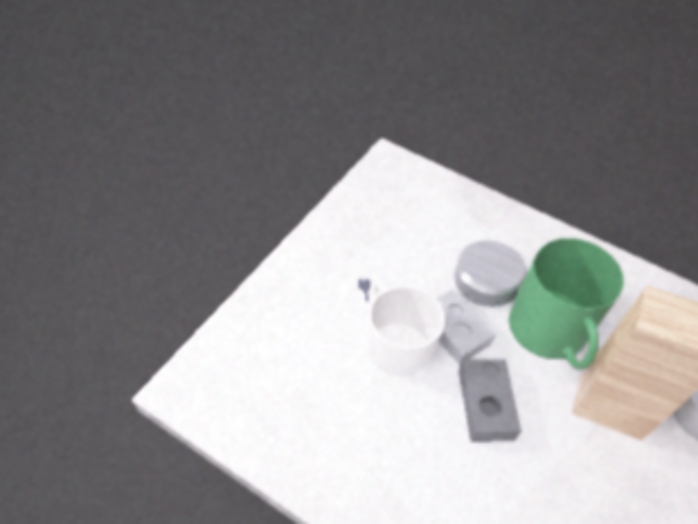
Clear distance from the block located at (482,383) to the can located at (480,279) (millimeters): 84
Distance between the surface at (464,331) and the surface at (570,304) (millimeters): 145
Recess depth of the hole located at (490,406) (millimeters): 15
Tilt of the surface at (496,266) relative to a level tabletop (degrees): 0
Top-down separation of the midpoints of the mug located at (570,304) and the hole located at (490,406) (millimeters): 152
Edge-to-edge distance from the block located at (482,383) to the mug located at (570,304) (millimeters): 43
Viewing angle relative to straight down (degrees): 39
